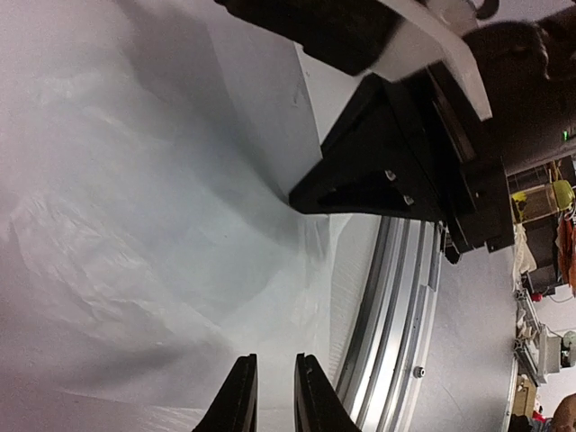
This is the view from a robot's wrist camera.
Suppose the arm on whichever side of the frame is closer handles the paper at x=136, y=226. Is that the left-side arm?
yes
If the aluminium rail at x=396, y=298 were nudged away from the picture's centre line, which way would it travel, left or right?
right
